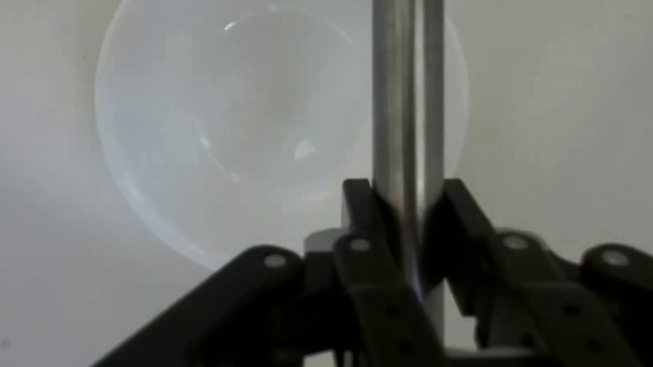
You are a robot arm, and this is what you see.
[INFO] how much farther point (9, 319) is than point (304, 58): 3 centimeters
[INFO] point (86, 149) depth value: 24 centimeters
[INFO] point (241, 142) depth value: 24 centimeters
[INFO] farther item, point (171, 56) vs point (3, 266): point (3, 266)
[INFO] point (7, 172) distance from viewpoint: 24 centimeters
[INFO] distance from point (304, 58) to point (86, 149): 10 centimeters
